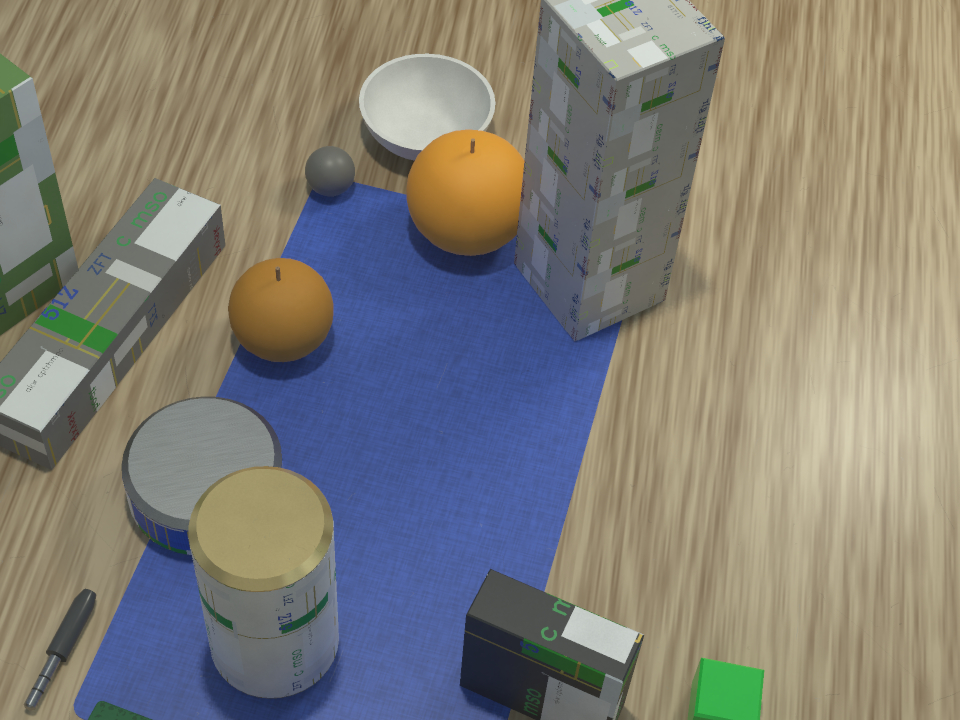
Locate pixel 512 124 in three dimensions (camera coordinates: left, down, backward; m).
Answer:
(-0.021, -0.156, -1.059)

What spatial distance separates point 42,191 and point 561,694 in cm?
39.8

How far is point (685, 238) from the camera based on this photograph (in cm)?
100.7

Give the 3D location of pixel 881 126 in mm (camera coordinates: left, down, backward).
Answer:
(-269, -157, -1075)

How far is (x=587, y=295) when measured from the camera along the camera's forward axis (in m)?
0.921

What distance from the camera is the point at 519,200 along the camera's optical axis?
950 mm

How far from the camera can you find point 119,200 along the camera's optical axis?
100.3 centimetres

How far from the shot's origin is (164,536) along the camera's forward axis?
842 mm

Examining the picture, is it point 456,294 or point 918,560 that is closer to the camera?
point 918,560

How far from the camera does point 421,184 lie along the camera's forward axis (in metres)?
0.947

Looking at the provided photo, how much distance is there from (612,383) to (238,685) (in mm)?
283

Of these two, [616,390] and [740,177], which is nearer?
[616,390]

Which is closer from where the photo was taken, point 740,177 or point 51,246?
point 51,246

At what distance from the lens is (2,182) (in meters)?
0.860

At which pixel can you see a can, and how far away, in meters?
(190, 461), 0.850 meters

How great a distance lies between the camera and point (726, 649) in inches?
33.06

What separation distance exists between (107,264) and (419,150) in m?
0.207

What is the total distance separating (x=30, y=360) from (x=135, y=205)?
0.123 meters
